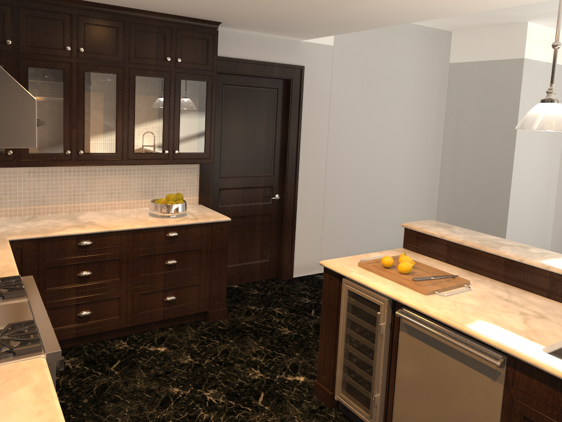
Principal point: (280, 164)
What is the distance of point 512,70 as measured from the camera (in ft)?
18.7

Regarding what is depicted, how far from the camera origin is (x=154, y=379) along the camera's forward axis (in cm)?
327

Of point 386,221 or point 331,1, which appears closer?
point 331,1

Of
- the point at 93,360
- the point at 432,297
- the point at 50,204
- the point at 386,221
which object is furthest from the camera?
the point at 386,221

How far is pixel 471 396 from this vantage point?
221 centimetres

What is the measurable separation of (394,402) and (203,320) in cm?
206

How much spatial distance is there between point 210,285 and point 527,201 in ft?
13.4

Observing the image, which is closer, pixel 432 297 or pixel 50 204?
pixel 432 297

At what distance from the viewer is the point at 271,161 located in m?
5.20

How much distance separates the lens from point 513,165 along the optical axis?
5.71 metres

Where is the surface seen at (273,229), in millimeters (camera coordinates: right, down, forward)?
(-81, 702, 5301)

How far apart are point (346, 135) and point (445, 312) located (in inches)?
135

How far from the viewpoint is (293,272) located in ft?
17.8

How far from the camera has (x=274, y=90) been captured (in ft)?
16.8

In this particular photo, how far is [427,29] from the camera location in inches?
241

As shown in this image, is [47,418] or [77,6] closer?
[47,418]

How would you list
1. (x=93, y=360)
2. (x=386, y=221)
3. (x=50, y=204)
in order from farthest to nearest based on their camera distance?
(x=386, y=221) > (x=50, y=204) > (x=93, y=360)

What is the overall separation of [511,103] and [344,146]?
2.05 m

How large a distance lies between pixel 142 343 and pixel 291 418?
55.7 inches

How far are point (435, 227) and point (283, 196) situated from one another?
2167 mm

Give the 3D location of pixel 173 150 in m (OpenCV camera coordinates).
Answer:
(-0.92, -0.12, 4.17)

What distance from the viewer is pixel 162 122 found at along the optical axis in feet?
13.4

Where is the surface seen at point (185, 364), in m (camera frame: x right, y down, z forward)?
(-0.69, 1.43, 3.49)
